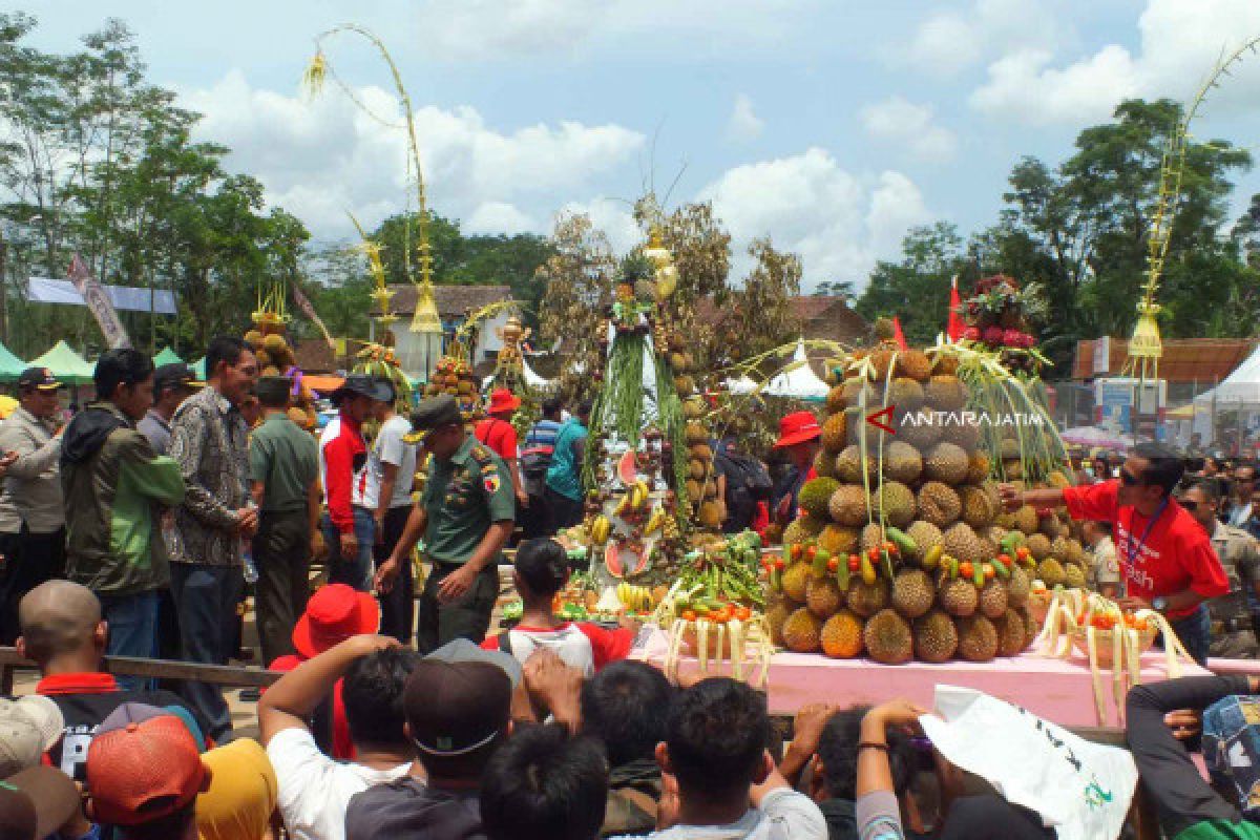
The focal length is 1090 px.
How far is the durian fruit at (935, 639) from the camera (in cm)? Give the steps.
Edge pixels: (935, 610), (935, 663)
Actual span ~ 19.4 cm
Apparent span = 663 - 610 = 53 px
Distance = focal length * actual span / apparent span = 1090 * 19.4 / 53 = 399.0 cm
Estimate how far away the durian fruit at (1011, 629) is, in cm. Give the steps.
Edge pixels: (1011, 608), (1011, 656)
Actual span ~ 18.6 cm
Apparent span = 656 - 608 = 48 px
Distance = focal length * actual span / apparent span = 1090 * 18.6 / 48 = 422.4 cm
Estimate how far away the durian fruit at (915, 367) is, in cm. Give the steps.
Edge pixels: (895, 368), (932, 368)
Actual span ~ 14.2 cm
Apparent span = 932 - 895 = 37 px
Distance = focal length * actual span / apparent span = 1090 * 14.2 / 37 = 418.3 cm
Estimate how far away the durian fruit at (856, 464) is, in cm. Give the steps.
Edge pixels: (834, 464), (878, 464)
Actual span ~ 16.6 cm
Apparent span = 878 - 834 = 44 px
Distance = focal length * actual span / apparent span = 1090 * 16.6 / 44 = 411.2 cm
